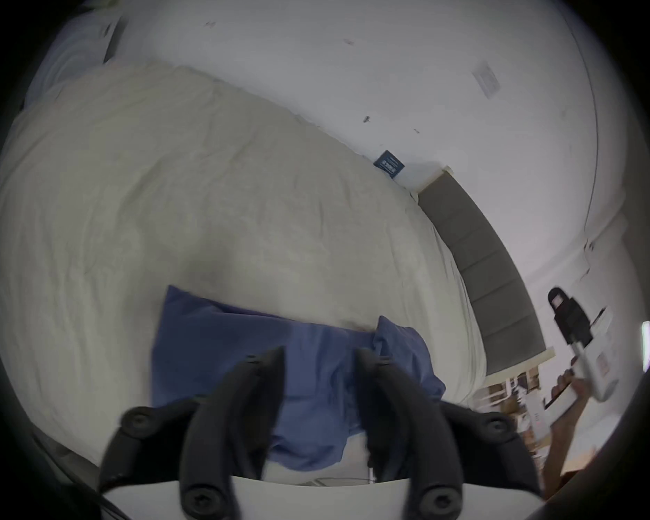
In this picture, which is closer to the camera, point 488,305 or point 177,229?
point 177,229

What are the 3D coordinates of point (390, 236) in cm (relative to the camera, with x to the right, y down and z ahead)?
(18.9, -6.7, 55.3)

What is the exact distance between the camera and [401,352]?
26.8 cm

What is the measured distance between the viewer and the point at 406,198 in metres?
1.000

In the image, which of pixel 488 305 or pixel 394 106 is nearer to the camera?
pixel 488 305

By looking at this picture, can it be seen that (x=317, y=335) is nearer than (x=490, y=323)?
Yes

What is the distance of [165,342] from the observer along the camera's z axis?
13.1 cm

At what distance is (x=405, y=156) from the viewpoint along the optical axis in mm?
1052

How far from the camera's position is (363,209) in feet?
1.740

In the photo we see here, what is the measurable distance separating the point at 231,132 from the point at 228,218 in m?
0.256

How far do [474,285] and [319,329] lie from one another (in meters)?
0.816

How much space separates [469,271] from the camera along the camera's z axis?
752 millimetres

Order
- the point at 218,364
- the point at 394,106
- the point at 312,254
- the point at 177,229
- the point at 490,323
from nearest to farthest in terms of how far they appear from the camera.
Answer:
the point at 218,364 < the point at 177,229 < the point at 312,254 < the point at 490,323 < the point at 394,106

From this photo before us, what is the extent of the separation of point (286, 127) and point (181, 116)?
35.6 centimetres

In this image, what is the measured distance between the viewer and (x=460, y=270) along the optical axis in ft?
2.598

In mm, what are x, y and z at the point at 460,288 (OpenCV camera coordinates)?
(580, 123, 715)

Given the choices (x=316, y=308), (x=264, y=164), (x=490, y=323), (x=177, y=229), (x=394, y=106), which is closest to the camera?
(x=177, y=229)

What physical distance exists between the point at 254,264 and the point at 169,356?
0.149m

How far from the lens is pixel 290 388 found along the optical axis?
18.8cm

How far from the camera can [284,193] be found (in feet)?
1.157

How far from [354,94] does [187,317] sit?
110.9cm

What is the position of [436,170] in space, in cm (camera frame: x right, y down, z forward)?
(74.9, -59.9, 110.7)

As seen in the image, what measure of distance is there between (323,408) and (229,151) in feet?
1.456
